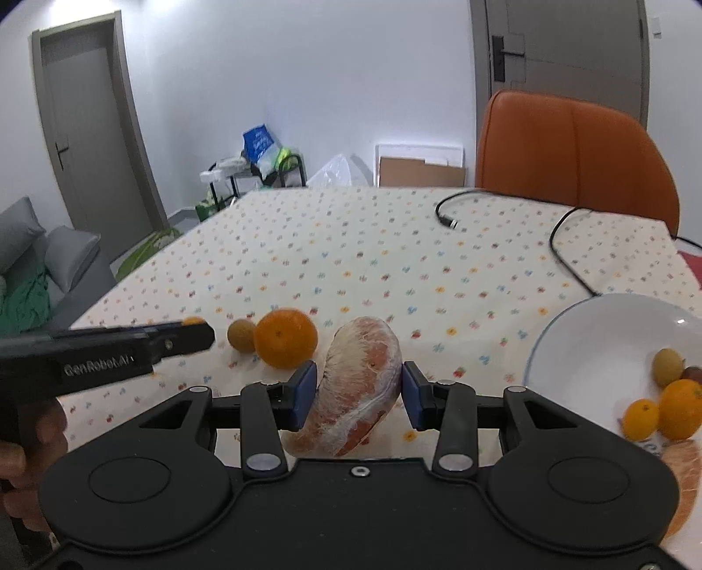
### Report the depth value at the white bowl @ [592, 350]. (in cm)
It's roughly 17.4 centimeters from the lens.

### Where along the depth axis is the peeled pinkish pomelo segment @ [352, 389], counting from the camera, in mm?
117 millimeters or so.

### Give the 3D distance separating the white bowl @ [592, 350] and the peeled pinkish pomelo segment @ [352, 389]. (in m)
The distance is about 0.166 meters.

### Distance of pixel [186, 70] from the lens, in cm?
Estimated at 166.7 centimeters.

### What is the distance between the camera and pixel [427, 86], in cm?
Depth: 134.5 centimeters.

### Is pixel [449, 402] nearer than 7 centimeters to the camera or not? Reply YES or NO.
NO

